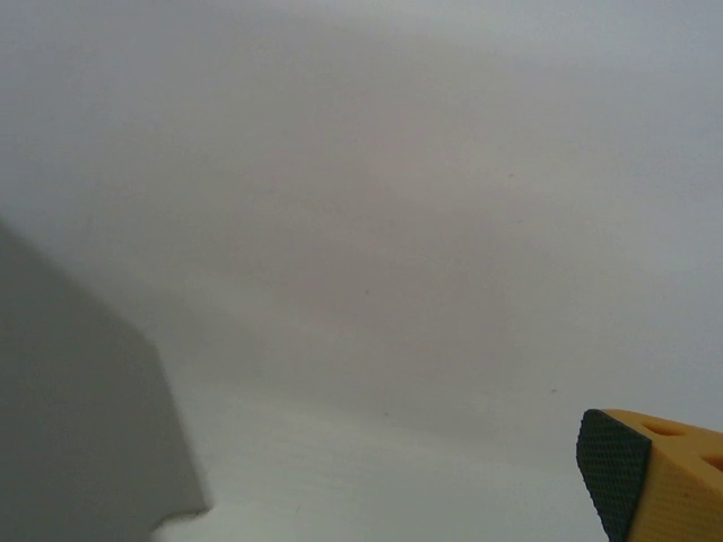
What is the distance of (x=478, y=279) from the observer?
20.1 centimetres

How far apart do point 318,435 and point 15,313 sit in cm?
14.7

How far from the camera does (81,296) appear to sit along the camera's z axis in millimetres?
198

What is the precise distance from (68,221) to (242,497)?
0.15m

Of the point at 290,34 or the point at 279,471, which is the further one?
the point at 290,34

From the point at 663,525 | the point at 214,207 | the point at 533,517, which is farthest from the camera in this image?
the point at 214,207

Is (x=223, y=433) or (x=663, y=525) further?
(x=223, y=433)

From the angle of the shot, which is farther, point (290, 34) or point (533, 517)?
point (290, 34)

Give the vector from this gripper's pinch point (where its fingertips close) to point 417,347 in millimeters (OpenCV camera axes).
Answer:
(22, -2, 99)

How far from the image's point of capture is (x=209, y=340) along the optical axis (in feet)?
0.63

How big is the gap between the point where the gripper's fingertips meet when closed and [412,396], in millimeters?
97

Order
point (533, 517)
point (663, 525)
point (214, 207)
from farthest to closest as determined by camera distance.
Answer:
point (214, 207) → point (533, 517) → point (663, 525)

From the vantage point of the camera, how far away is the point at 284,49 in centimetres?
23.7

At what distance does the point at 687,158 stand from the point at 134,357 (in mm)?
279

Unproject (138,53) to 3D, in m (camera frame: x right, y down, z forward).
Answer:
(-0.122, -0.117, 0.236)

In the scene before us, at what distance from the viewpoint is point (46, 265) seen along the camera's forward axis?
0.664 ft

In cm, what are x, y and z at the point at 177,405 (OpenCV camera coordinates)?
(-7.8, 5.7, 18.5)

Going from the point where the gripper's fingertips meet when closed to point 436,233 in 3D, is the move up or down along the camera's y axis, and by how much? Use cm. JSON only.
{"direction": "up", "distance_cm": 5.3}

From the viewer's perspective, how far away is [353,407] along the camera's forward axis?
0.608ft

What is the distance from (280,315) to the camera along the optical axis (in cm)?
19.6

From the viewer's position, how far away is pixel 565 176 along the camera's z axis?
21.6cm

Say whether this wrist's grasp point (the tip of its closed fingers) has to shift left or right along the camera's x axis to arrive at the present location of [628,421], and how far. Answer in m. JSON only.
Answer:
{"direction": "right", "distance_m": 0.050}

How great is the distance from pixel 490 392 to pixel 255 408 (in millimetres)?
100

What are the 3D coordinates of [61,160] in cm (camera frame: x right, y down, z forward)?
(-15.1, -5.5, 21.8)

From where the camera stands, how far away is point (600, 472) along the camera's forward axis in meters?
0.09

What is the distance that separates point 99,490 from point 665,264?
22.9 centimetres

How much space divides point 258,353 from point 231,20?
0.18 meters
